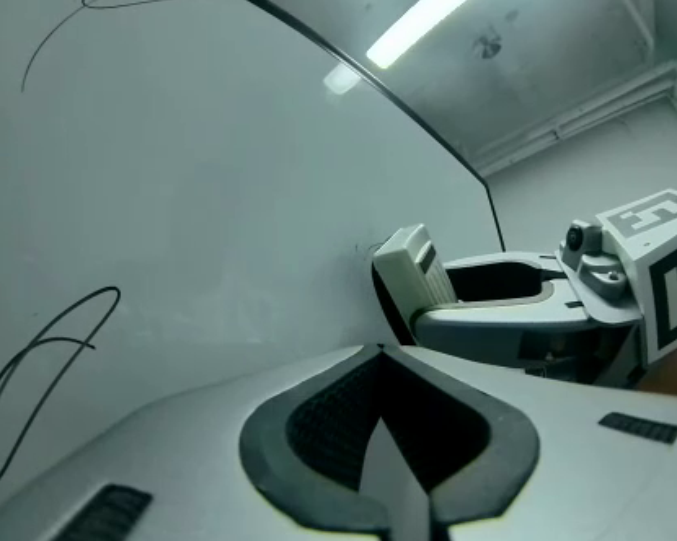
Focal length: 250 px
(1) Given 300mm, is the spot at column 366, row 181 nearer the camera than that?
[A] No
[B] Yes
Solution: B
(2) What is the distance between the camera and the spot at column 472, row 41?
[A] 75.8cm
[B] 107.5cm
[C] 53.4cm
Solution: B
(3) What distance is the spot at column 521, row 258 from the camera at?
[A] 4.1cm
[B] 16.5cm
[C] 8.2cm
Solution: B
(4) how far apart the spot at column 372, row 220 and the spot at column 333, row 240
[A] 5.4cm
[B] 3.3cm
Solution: A
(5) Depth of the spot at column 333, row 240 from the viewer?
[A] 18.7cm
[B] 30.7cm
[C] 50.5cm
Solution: A
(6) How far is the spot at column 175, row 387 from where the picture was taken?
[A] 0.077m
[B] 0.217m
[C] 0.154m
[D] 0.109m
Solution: D
